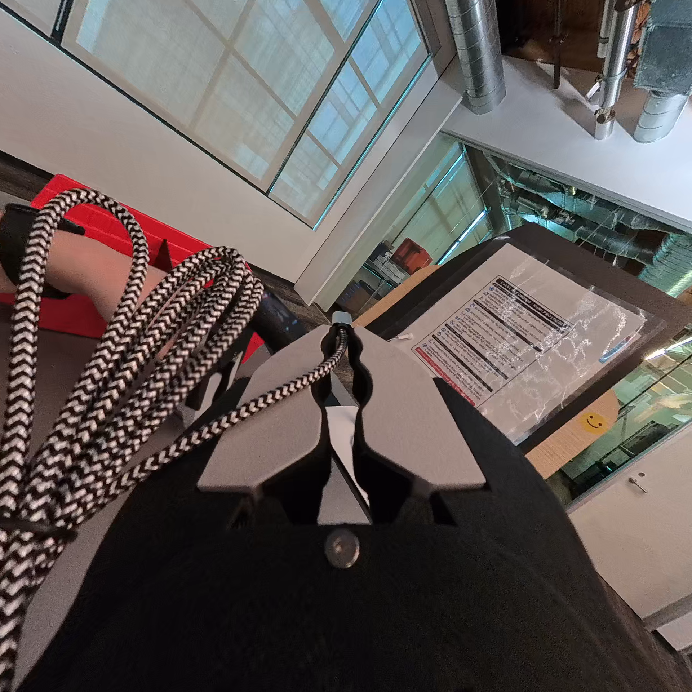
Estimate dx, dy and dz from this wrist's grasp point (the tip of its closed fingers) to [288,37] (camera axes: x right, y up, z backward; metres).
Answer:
(-0.446, 2.378, -2.098)

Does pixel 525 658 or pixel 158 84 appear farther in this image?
pixel 158 84

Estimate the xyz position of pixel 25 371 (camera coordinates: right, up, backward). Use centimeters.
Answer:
(-7.3, -0.6, -6.6)

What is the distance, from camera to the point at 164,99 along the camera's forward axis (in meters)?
2.085

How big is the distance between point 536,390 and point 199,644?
1.403 ft

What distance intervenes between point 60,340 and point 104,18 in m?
2.637

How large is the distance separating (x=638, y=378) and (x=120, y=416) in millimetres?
5770

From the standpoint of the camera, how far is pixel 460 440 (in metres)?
0.074

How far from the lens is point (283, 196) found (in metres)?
3.049

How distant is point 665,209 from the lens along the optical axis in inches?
78.59

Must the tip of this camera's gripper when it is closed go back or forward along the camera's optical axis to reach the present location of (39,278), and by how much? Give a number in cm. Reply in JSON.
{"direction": "back", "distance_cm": 7.0}

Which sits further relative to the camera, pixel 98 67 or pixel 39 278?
pixel 98 67

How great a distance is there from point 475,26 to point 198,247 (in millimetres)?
3048

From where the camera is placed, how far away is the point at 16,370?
0.065 metres

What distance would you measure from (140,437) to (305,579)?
0.177 ft

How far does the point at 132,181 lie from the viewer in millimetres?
2239

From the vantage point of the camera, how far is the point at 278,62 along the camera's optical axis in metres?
2.308

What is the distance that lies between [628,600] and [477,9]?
5.184 meters

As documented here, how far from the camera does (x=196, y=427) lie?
77mm

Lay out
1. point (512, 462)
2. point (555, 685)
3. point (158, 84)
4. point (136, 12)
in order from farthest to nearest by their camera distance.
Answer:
point (158, 84) > point (136, 12) > point (512, 462) > point (555, 685)

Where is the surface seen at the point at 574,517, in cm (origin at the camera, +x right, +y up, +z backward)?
(239.3, -180.0, -304.3)

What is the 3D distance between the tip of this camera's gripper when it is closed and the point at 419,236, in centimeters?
510.3

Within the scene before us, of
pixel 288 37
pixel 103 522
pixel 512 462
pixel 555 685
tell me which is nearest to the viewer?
pixel 555 685

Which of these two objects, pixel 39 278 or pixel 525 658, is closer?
pixel 525 658

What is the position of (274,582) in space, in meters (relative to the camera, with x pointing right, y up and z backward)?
(-0.011, -0.038, -0.046)

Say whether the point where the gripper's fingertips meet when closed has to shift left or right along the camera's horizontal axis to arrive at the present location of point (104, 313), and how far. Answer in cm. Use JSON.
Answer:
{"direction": "left", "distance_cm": 19.8}

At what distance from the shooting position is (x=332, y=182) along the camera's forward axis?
3254mm
